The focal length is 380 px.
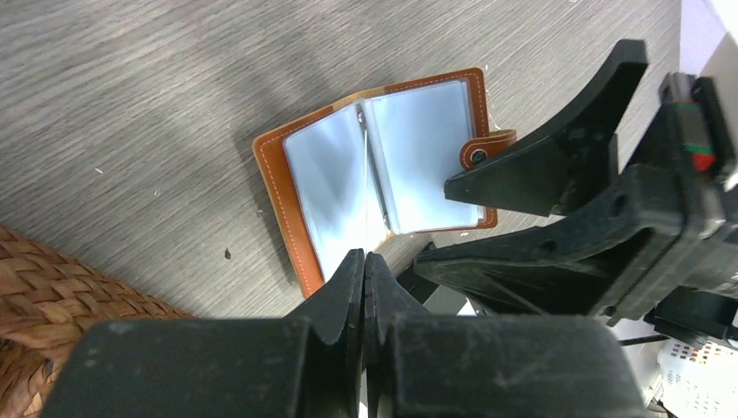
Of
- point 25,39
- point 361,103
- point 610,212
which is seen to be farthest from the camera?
point 361,103

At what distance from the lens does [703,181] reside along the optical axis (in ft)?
0.374

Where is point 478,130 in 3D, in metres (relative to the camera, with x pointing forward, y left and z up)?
(0.229, -0.067, 0.049)

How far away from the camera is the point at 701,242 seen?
113 millimetres

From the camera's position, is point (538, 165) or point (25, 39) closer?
point (25, 39)

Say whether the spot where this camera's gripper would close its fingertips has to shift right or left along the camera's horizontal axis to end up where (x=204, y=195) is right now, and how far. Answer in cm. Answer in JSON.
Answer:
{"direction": "left", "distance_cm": 8.3}

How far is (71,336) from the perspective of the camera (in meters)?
0.114

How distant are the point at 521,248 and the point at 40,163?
0.664ft

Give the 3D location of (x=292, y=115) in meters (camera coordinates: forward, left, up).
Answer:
(0.214, 0.043, 0.054)

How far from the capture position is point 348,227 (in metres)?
0.236

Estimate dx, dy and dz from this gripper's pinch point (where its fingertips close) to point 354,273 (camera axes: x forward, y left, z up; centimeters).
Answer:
(-3.7, 0.1, -0.1)

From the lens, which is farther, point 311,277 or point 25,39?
point 311,277

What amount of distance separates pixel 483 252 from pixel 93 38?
19.1 centimetres

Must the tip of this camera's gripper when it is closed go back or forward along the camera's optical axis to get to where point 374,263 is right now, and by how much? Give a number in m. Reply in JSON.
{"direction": "back", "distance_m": 0.028}

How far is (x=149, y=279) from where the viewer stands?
19.0 cm

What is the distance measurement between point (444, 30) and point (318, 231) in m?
0.167

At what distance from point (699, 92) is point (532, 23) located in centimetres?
21.8

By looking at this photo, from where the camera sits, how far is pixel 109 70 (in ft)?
0.531

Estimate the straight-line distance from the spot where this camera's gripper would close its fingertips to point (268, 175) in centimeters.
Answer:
8.1

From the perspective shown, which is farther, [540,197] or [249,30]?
[540,197]

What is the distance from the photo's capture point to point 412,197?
24.7 centimetres

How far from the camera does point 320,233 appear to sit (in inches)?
8.68

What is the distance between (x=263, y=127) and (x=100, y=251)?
0.099 metres

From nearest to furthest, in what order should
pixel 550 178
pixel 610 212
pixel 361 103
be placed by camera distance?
pixel 610 212 → pixel 550 178 → pixel 361 103

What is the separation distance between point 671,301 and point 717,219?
1.275ft

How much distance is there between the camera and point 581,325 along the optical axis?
34 millimetres

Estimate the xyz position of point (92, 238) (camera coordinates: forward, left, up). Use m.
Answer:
(0.172, 0.128, -0.013)
